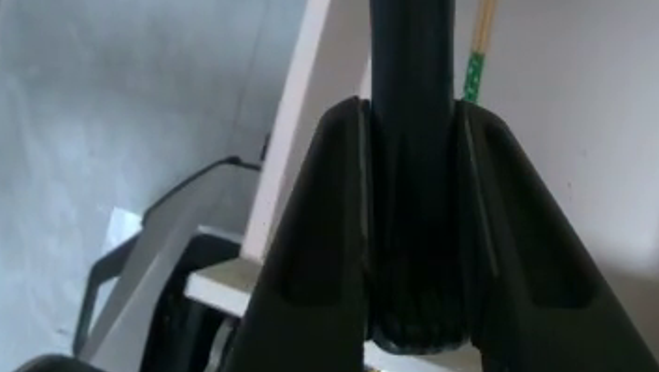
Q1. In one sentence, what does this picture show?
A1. It shows a dark gripper seen from its own camera over a pale surface, with a grey floor off to the left.

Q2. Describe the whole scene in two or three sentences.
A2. Two dark gripper fingers with a black bar-like shape between them fill the middle of the view, above a pale surface with a raised edge. A thin, light brown stick with a green patterned section lies near the top. To the left is a grey floor, with a grey and black piece of equipment at the lower left.

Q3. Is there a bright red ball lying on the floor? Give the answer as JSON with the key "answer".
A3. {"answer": "no"}

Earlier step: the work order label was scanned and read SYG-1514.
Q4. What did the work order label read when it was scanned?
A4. The work order label read SYG-1514.

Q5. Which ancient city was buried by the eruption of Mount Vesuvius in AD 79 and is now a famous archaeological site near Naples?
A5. The city was Pompeii.

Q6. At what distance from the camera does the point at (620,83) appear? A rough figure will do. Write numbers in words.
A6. five hundred fifty-five millimetres

